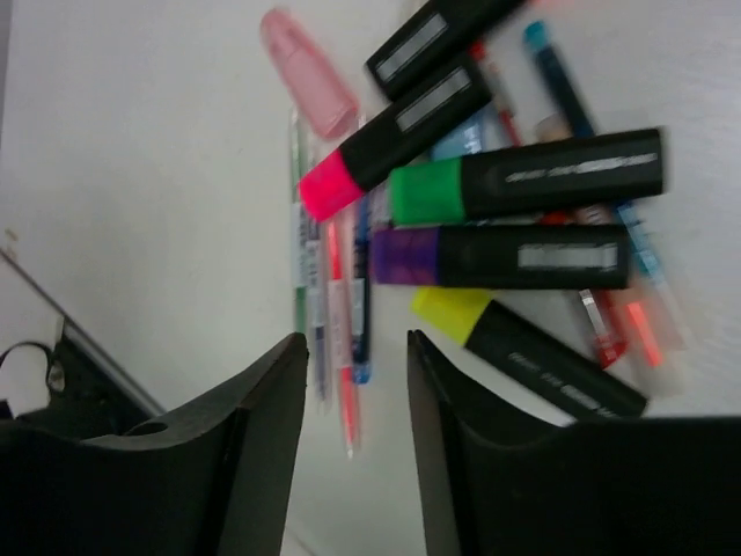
[request] For a person standing opposite the camera and facing it, which side of the purple-capped highlighter at <494, 257> is the red pen at <336, 286> on from their point of view, right or left?
[reply] right
[request] To fix the centring error on the purple-capped highlighter at <494, 257>, should the camera be rotated left or right?
[reply] right
